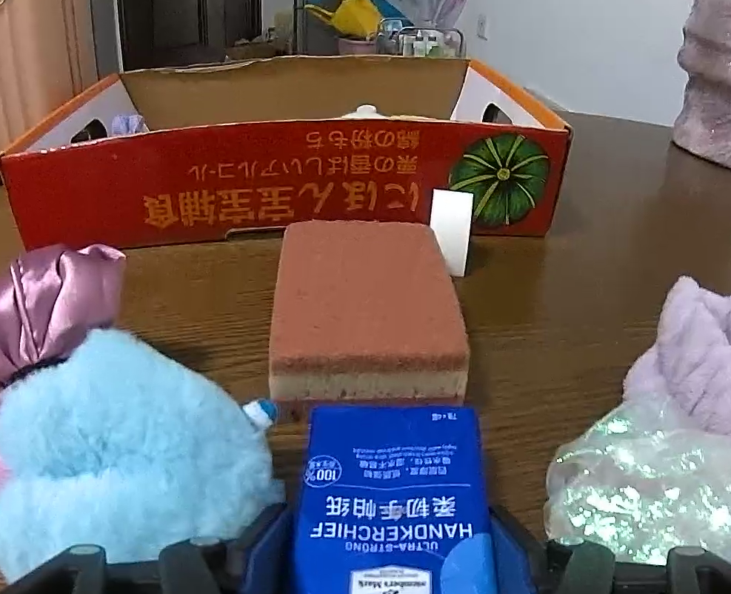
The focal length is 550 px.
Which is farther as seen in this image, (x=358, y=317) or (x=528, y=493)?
(x=358, y=317)

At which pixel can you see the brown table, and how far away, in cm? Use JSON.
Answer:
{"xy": [613, 241], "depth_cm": 33.1}

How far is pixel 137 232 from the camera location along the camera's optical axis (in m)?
0.30

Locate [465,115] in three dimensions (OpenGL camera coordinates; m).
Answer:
(0.086, 0.162, -0.468)

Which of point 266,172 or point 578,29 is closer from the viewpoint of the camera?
point 266,172

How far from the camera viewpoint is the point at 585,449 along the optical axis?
0.425 feet

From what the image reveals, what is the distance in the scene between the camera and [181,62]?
4228mm

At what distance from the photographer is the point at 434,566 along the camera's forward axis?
123 millimetres

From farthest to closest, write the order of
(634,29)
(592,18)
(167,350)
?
(592,18)
(634,29)
(167,350)

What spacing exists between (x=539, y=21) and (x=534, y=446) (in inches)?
57.63

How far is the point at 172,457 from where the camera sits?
12.5cm

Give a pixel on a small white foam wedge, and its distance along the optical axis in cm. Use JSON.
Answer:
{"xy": [451, 227], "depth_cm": 27.4}

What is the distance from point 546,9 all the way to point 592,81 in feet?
1.06

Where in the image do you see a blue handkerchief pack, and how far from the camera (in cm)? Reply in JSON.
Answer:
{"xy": [395, 478], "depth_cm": 14.5}

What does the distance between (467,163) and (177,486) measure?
23.1 cm

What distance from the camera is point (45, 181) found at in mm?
270

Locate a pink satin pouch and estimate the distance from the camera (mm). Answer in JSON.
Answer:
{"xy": [35, 308], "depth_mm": 162}

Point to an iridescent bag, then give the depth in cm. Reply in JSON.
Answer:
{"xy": [658, 492], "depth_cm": 11.5}

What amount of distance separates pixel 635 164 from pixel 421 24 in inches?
86.82

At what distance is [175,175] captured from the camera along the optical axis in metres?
0.28

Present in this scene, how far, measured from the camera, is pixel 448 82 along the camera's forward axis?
18.86 inches

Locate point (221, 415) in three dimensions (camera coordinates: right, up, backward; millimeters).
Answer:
(-38, -30, -139)

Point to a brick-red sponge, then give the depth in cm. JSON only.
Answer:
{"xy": [364, 300], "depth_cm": 20.7}
